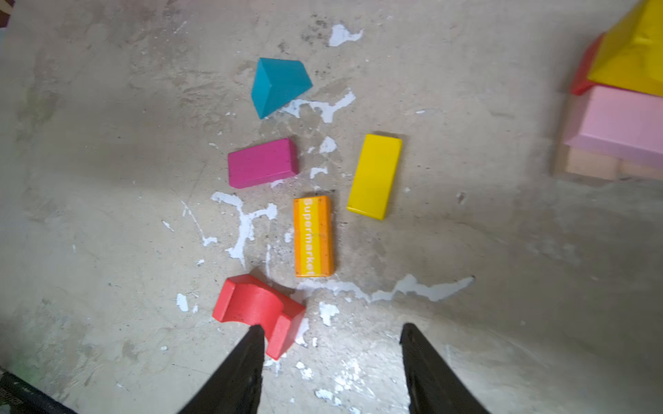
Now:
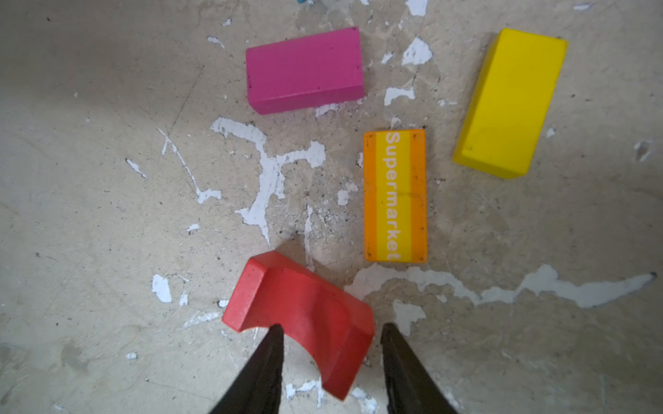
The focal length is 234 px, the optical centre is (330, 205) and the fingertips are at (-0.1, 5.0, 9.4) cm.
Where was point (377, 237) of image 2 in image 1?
[301, 262]
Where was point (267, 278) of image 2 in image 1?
[236, 290]
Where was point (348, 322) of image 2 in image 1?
[285, 316]
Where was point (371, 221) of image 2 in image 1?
[298, 252]
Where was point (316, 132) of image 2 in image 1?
[272, 197]
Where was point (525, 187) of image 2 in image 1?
[394, 225]
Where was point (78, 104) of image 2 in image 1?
[135, 188]
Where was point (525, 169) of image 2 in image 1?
[382, 215]
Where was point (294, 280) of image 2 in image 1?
[255, 291]
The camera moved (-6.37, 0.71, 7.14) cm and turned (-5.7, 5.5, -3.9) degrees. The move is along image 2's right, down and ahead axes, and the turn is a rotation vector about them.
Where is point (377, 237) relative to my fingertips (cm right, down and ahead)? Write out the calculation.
In image 1: (301, 262)
Lens distortion: small
Without the rotation = (301, 262) rotated by (5.7, -5.5, 3.9) degrees = (276, 236)
Parallax in x = 276 - 377 = -101 px
Pixels from centre = 276 - 330 = -54 px
Depth = (focal length × move right - pixels from centre × move ahead) / parallax = (234 × (-6.37) - (-54) × 7.14) / (-101) = (-1490.58 - (-385.56)) / (-101) = -1105.02 / (-101) = 10.9 cm
Right of the camera = (x - centre x) × depth / focal length = (377 - 330) × 10.9 / 234 = 2.2 cm
Down from the camera = (y - centre y) × depth / focal length = (237 - 205) × 10.9 / 234 = 1.5 cm
From the fingertips = (right, down, depth) - fingertips = (2.2, 1.5, 10.9) - (-0.1, 5.0, 9.4) = (2.3, -3.5, 1.5) cm
Between the fingers? no
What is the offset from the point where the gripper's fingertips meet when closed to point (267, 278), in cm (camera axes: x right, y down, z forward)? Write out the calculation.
In image 1: (236, 290)
Lens distortion: small
Without the rotation = (236, 290) rotated by (5.7, -5.5, 3.9) degrees = (207, 260)
Parallax in x = 207 - 267 = -60 px
Pixels from centre = 207 - 330 = -123 px
Depth = (focal length × move right - pixels from centre × move ahead) / parallax = (234 × (-6.37) - (-123) × 7.14) / (-60) = (-1490.58 - (-878.22)) / (-60) = -612.36 / (-60) = 10.2 cm
Right of the camera ≈ -2.8 cm
Down from the camera ≈ 3.0 cm
From the fingertips = (right, down, depth) - fingertips = (-2.8, 3.0, 10.2) - (-0.1, 5.0, 9.4) = (-2.7, -2.0, 0.8) cm
Between the fingers? no
